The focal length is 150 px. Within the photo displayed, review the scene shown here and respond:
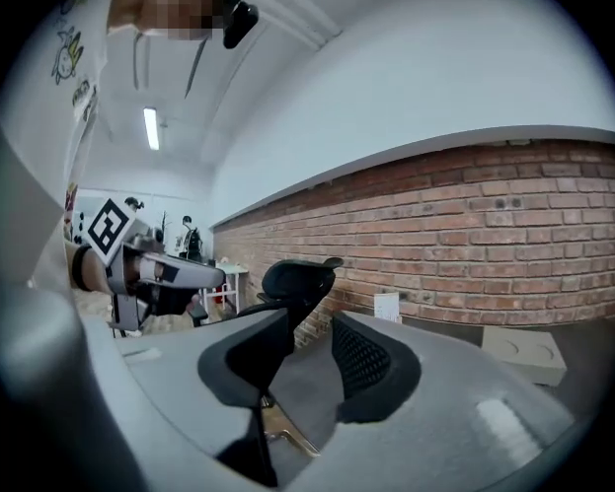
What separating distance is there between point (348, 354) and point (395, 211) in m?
0.63

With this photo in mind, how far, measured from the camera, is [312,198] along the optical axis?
0.92 meters

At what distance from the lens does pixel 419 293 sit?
499mm

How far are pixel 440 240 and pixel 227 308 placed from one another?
8.683 feet

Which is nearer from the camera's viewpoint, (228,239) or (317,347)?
(317,347)

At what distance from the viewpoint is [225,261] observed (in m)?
2.06

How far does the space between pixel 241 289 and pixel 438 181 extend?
2.14 metres

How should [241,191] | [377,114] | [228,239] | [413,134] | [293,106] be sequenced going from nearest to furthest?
1. [413,134]
2. [377,114]
3. [293,106]
4. [241,191]
5. [228,239]

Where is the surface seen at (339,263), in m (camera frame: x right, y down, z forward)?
(0.113, 0.064, 0.526)

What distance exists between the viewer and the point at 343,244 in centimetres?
76.1

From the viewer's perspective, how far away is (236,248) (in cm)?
197.2

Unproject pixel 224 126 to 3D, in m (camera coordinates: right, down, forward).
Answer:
(-1.410, -1.990, 1.896)

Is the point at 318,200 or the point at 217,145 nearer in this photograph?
the point at 318,200

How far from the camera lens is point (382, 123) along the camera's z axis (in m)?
0.45

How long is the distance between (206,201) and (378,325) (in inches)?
160.10

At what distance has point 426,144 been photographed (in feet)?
1.23

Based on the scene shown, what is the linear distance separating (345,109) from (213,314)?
261.5cm

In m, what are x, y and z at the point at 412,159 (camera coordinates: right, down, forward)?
(0.443, -0.363, 0.495)

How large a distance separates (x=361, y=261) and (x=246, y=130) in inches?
81.09

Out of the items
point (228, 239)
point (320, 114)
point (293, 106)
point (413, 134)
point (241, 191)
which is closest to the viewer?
point (413, 134)

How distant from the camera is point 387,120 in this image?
1.426 ft

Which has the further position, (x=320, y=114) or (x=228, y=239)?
(x=228, y=239)

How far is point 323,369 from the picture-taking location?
31.1 cm
